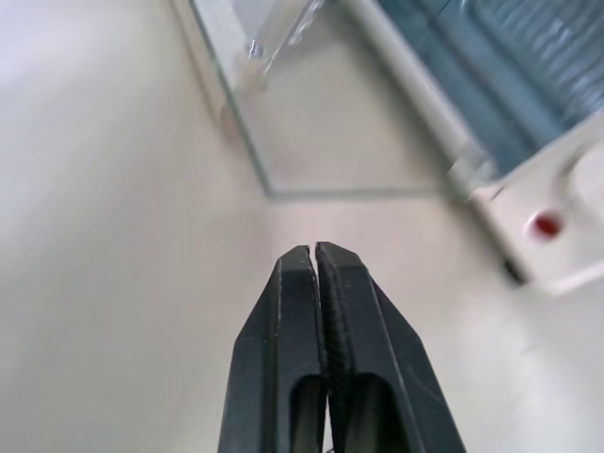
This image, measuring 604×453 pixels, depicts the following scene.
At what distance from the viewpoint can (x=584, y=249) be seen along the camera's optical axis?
6.70 inches

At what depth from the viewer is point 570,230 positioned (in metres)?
0.175

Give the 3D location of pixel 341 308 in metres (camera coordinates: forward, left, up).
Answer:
(0.067, -0.008, -0.015)

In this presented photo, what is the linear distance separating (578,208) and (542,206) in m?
0.015

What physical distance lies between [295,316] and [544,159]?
16.9 cm

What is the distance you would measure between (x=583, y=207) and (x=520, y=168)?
32 millimetres

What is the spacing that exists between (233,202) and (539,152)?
0.149 metres

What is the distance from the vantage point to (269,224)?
162mm

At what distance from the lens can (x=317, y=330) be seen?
0.063 m

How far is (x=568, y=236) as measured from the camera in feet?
0.575

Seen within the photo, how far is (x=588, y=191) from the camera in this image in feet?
0.556

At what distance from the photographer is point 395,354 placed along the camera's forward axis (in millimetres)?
61

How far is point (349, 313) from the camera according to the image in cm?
6.6

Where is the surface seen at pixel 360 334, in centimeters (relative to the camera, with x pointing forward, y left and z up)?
(6.2, -1.0, -1.8)

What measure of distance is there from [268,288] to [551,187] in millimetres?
169

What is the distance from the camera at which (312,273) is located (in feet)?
0.253

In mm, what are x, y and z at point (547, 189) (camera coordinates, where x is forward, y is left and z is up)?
(181, -122, 18)
